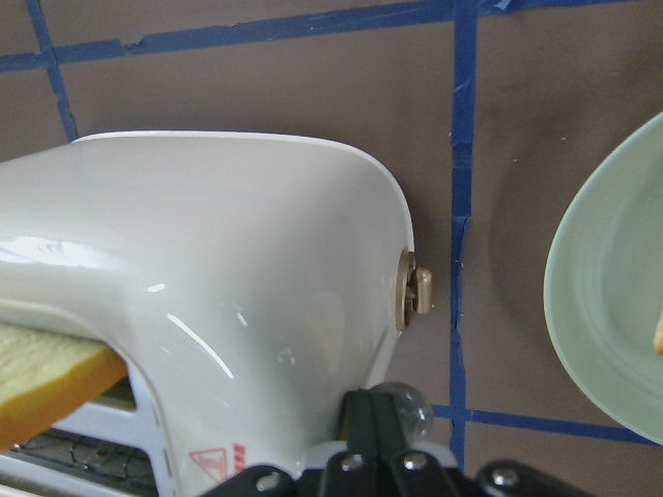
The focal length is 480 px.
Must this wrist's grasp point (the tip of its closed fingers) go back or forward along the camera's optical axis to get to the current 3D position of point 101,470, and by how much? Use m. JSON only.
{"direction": "forward", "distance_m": 0.021}

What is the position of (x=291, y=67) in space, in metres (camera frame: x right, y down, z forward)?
(-0.024, -0.093, 0.250)

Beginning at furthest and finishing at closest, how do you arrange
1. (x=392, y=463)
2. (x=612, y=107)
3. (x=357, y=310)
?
(x=612, y=107) → (x=357, y=310) → (x=392, y=463)

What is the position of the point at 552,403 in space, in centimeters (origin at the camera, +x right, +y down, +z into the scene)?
(12.8, 9.4, 28.5)

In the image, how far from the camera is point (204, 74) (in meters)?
0.266

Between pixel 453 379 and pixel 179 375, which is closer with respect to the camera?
pixel 179 375

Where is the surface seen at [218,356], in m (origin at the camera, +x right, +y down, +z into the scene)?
(-0.031, 0.029, 0.126)

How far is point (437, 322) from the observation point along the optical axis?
28.6cm

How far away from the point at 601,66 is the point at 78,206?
219mm

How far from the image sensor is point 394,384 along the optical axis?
159 mm

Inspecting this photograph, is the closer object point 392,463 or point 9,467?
point 392,463

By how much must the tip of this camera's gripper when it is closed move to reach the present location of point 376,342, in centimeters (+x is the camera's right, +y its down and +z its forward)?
(0.4, -2.3, 2.2)

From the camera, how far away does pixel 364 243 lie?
0.184 metres

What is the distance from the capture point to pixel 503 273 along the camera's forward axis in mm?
261

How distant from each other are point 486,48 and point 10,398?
0.730 feet

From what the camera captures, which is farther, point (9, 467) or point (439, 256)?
point (439, 256)

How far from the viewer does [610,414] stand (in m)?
0.245

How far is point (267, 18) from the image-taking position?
0.243 meters

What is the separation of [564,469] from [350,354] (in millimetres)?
227

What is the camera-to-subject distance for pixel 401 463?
11.2 cm

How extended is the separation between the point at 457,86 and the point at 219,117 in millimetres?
133

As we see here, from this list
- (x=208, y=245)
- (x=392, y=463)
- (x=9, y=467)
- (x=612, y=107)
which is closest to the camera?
(x=392, y=463)

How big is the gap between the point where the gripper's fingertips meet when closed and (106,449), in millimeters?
102

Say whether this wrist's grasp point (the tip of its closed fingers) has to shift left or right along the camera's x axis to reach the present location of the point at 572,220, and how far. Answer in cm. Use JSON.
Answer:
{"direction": "right", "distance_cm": 9.8}

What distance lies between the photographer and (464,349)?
28.8 cm

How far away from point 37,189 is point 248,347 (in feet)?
0.365

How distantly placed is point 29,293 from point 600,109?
0.234 m
